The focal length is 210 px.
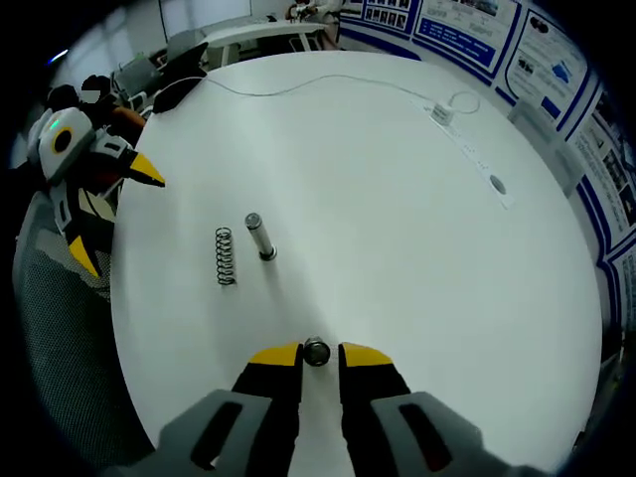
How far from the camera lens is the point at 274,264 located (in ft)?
0.602

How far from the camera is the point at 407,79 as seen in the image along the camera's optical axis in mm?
409

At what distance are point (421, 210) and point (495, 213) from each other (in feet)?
0.478

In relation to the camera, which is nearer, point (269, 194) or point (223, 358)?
point (223, 358)

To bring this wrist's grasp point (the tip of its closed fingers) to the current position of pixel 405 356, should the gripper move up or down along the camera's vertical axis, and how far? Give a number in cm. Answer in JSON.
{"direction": "down", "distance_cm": 3.5}

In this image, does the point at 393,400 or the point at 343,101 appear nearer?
the point at 393,400

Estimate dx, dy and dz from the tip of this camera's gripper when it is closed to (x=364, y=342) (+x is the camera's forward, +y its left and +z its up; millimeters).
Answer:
(35, -31, -19)

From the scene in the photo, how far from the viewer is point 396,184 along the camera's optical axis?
23.1 cm

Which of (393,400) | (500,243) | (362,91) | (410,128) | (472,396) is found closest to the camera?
(393,400)

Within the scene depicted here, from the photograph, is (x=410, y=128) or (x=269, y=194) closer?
(x=269, y=194)

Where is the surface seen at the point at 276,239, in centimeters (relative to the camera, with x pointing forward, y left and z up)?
(19.3, 4.2, 0.5)

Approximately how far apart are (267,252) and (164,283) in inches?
4.60

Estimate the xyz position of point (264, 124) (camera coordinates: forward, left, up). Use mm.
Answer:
(266, 84, 179)

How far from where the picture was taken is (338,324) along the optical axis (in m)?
0.166

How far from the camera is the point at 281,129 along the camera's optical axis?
0.859ft

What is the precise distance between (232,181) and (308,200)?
9.4cm

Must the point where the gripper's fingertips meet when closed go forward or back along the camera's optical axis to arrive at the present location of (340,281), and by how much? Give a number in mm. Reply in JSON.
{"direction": "forward", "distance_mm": 56}

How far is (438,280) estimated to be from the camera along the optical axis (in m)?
0.186

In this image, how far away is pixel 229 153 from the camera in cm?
23.9

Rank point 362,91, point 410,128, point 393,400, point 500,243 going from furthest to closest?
point 362,91 → point 410,128 → point 500,243 → point 393,400

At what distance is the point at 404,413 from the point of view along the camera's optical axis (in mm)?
44

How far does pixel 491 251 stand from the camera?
0.670ft

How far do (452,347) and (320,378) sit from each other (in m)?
0.129

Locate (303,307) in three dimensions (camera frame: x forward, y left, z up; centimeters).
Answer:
(17.0, 1.5, -5.2)

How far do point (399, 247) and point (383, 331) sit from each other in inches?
3.24

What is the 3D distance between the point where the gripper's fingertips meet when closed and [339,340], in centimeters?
4.0

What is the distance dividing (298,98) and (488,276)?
0.397 metres
